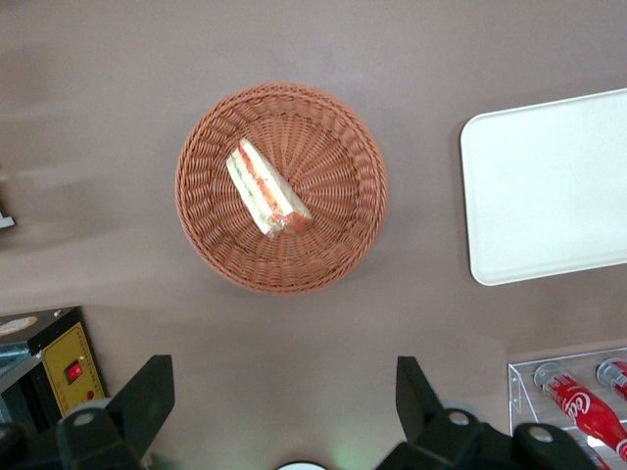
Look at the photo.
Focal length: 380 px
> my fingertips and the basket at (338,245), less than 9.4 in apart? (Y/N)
N
